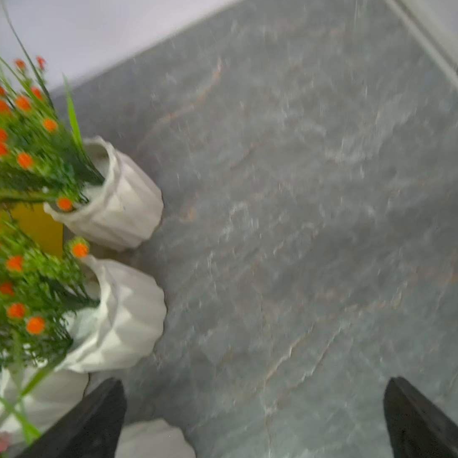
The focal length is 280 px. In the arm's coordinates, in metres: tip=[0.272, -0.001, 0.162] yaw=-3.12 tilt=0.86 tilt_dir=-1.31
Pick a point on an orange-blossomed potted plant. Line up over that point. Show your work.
Orange-blossomed potted plant: at (30, 161)
Spot straight below the gripper: (303, 370)
Gap right in the picture ≈ -0.150 m
Gap up in the picture ≈ 0.117 m
Picture right, in the arm's axes = (cos(yaw), sin(yaw)) = (cos(-3.12), sin(-3.12)) = (-1.000, -0.022)
Picture up, in the arm's axes = (-sin(yaw), cos(yaw)) = (0.022, -1.000)
Move = gap right × picture right + gap up × picture up = -0.150 × (-1.000, -0.022) + 0.117 × (0.022, -1.000) = (0.153, -0.114) m
Target = tip + move = (0.272, -0.001) + (0.153, -0.114) = (0.425, -0.115) m
Distance to move = √(0.153² + (-0.114)²) = 0.191 m
Lined up before moving (within 0.02 m)? 0.191 ≥ 0.02, so no
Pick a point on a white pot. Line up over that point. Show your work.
White pot: at (114, 330)
Spot straight below the gripper: (303, 370)
Gap right in the picture ≈ -0.140 m
Gap up in the picture ≈ 0.027 m
Picture right, in the arm's axes = (cos(yaw), sin(yaw)) = (cos(-3.12), sin(-3.12)) = (-1.000, -0.022)
Picture up, in the arm's axes = (-sin(yaw), cos(yaw)) = (0.022, -1.000)
Move = gap right × picture right + gap up × picture up = -0.140 × (-1.000, -0.022) + 0.027 × (0.022, -1.000) = (0.141, -0.024) m
Target = tip + move = (0.272, -0.001) + (0.141, -0.024) = (0.413, -0.025) m
Distance to move = √(0.141² + (-0.024)²) = 0.143 m
Lined up before moving (within 0.02 m)? 0.143 ≥ 0.02, so no
